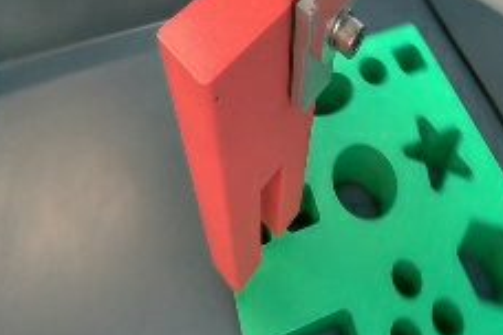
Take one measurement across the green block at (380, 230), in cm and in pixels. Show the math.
Actual size ≈ 22.5 cm
Edges: (237, 303), (499, 171)
Size in the image = √((499 - 237)² + (303 - 171)²) = 293 px
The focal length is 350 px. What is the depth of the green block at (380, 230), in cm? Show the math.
Distance from the camera = focal length · actual size / size in the image = 350 · 22.5 / 293 = 26.9 cm
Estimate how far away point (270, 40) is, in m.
0.115
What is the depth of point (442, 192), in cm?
27.3
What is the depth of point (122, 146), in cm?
35.2
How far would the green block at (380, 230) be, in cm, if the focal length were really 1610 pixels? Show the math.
Distance from the camera = focal length · actual size / size in the image = 1610 · 22.5 / 293 = 123.6 cm
